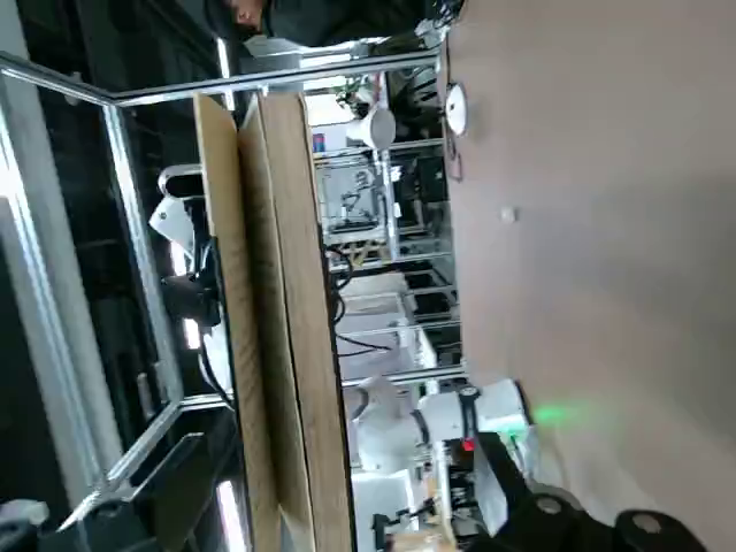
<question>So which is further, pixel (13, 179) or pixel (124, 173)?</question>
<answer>Out of pixel (13, 179) and pixel (124, 173), the one further from the camera is pixel (124, 173).</answer>
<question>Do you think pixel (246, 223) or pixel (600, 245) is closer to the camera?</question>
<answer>Between pixel (246, 223) and pixel (600, 245), the one that comes first in depth is pixel (246, 223).</answer>
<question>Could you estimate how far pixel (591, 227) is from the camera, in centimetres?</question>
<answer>The estimated depth of pixel (591, 227) from the camera is 64.1 cm.</answer>
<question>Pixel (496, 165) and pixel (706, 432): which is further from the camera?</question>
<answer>Of pixel (496, 165) and pixel (706, 432), the more distant from the viewpoint is pixel (496, 165).</answer>
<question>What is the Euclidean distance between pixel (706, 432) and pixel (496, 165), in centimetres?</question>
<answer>The distance from pixel (706, 432) to pixel (496, 165) is 73.5 cm.</answer>
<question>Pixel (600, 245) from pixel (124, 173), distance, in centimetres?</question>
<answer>The vector from pixel (600, 245) to pixel (124, 173) has a length of 157.0 cm.</answer>
